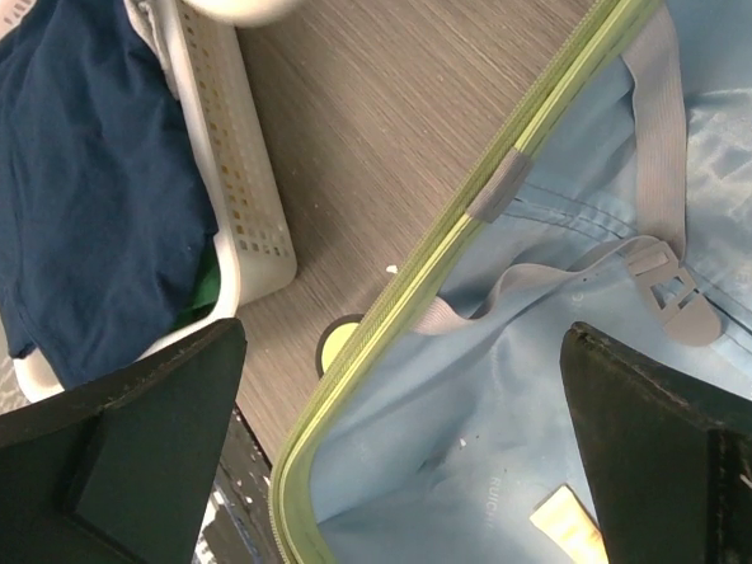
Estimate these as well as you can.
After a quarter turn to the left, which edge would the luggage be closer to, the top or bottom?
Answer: Top.
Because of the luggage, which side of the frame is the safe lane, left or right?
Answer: Left.
